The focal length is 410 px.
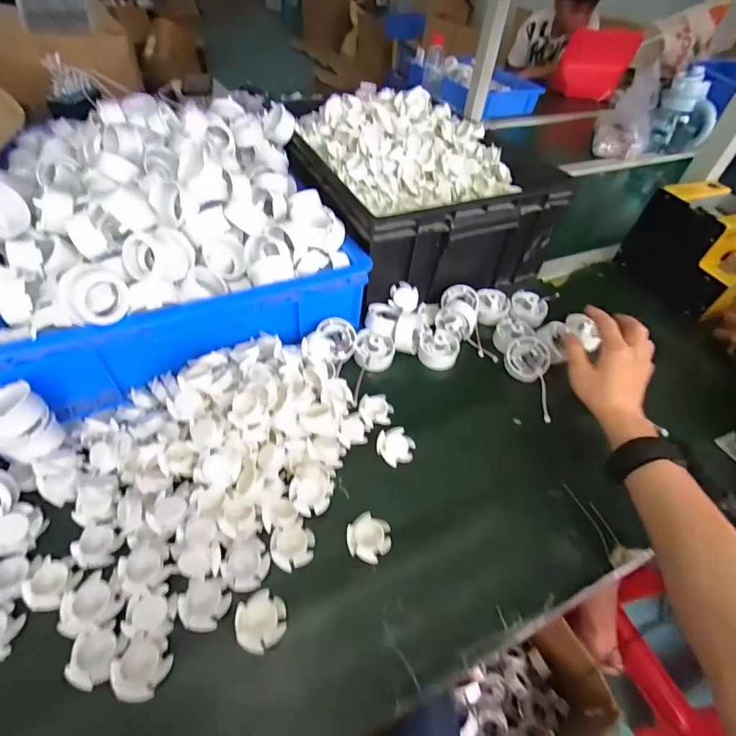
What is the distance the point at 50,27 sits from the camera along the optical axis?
4.100 ft

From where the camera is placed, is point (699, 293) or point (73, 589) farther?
point (699, 293)

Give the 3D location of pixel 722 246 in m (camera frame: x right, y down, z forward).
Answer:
(0.524, -0.179, 0.601)

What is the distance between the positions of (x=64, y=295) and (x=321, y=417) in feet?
0.888

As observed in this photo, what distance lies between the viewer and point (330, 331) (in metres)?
0.527

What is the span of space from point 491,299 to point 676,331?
31.1 cm

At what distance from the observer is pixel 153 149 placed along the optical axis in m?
0.522

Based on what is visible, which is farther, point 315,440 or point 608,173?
point 608,173

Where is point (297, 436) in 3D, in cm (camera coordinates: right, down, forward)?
(-7.7, 7.4, 44.0)

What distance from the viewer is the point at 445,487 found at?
21.01 inches

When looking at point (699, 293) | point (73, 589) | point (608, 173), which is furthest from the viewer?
point (608, 173)

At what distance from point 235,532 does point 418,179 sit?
1.867 feet

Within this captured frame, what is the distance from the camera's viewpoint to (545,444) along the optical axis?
503 millimetres

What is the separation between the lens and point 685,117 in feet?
3.571

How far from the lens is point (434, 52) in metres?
1.129

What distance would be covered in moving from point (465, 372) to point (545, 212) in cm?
26.2

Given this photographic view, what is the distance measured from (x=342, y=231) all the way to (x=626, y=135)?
1005 millimetres

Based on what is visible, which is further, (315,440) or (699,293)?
(699,293)

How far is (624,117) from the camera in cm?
112.5

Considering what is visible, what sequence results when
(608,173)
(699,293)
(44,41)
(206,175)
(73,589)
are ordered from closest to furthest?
(73,589) → (206,175) → (699,293) → (608,173) → (44,41)

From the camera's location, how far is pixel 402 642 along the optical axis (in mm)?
341

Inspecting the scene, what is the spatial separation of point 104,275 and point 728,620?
0.576 meters

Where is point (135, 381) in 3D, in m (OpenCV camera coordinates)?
(-0.263, 0.015, 0.461)
